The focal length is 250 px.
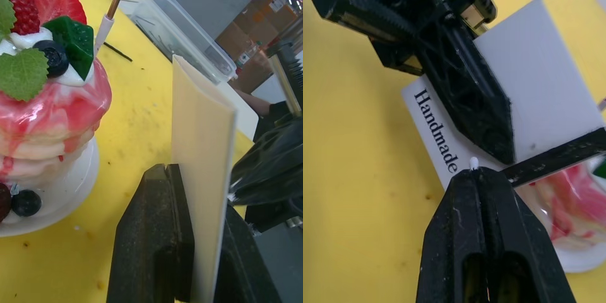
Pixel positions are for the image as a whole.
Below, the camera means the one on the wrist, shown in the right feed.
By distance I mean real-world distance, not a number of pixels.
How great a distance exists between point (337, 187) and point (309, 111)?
0.071 m

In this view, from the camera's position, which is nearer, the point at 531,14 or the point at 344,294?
the point at 531,14

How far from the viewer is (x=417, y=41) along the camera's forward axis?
0.114 meters

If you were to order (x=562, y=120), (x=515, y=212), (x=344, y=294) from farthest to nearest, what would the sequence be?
(x=344, y=294), (x=562, y=120), (x=515, y=212)

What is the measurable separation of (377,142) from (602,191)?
16.5cm

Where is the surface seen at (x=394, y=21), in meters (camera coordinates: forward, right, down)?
(0.110, -0.027, -0.058)

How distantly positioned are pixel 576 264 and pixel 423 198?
0.418ft

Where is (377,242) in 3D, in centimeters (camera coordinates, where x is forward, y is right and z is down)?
(16.8, -5.2, 6.2)

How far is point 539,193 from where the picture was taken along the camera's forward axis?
0.177 meters

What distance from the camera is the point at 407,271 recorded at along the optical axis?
165mm

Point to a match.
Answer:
(473, 164)

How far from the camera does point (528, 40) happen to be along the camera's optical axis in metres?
0.109

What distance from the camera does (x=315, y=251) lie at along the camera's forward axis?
15.7 centimetres

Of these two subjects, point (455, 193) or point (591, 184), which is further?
point (591, 184)

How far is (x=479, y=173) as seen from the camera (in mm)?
94

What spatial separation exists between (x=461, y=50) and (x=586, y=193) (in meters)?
0.113

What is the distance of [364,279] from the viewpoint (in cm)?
15.7

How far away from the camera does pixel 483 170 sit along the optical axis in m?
0.096
